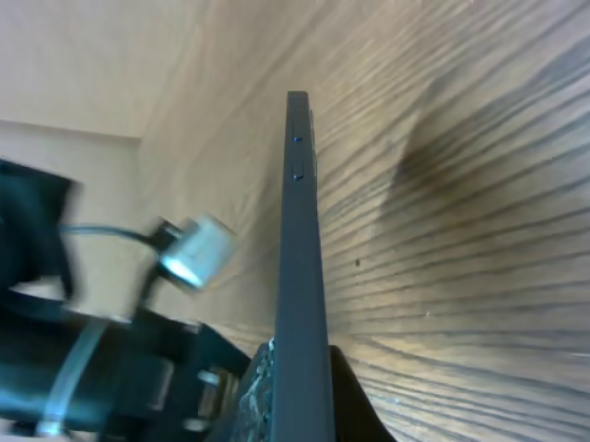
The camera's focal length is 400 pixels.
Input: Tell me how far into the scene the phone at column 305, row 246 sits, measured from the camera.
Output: Roughly 9.0 cm.
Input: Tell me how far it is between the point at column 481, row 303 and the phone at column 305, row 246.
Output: Roughly 10.7 cm.
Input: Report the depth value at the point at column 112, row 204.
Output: Roughly 89.4 cm.
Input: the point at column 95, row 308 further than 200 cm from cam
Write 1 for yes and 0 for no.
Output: 0
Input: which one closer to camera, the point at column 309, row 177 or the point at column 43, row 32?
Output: The point at column 309, row 177.
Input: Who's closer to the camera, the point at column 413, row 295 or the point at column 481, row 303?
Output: The point at column 481, row 303.
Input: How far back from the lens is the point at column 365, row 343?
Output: Roughly 22.4 cm.
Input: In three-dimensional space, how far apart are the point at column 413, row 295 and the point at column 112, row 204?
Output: Roughly 84.1 cm.
